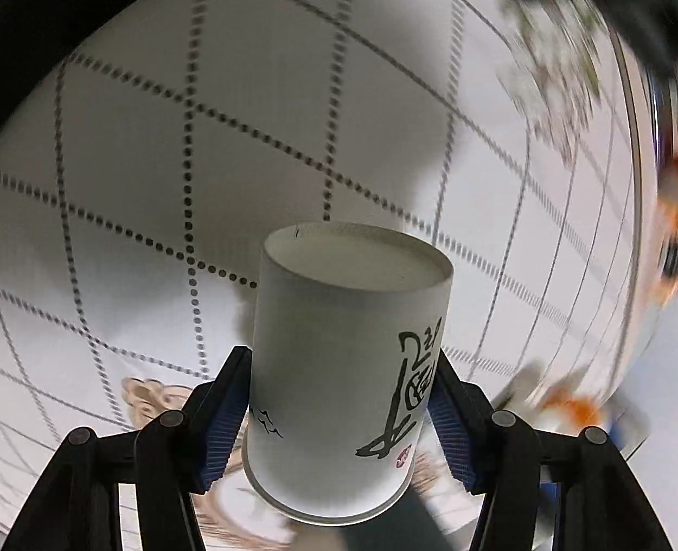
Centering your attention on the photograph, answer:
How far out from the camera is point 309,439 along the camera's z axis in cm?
8.3

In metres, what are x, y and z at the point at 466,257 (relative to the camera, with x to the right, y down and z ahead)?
(0.070, -0.009, 0.173)

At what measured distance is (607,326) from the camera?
0.935 ft

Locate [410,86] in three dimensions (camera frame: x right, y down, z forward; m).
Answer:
(0.031, -0.082, 0.126)

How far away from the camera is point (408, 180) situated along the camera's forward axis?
14.4cm

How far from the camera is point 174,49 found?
0.304 feet

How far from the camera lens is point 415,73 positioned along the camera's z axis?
12.4 centimetres

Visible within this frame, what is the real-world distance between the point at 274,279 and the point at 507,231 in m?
0.150

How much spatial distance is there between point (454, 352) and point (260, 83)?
7.27 inches

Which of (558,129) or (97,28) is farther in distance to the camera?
(558,129)

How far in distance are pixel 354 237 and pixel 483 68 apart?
116mm

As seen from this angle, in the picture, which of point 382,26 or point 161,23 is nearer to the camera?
point 161,23

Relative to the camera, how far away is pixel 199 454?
2.63 inches

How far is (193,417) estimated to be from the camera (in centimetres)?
7.6

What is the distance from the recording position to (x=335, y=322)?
0.242 feet

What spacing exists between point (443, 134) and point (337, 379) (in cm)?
12.0

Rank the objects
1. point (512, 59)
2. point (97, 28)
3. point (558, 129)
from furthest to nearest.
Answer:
point (558, 129) → point (512, 59) → point (97, 28)

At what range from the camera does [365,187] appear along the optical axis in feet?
0.459

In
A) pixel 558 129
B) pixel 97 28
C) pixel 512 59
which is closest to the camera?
pixel 97 28

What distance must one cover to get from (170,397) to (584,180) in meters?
0.295

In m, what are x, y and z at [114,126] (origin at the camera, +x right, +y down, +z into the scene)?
(-0.086, -0.056, 0.097)

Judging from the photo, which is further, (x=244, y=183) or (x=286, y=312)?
(x=244, y=183)
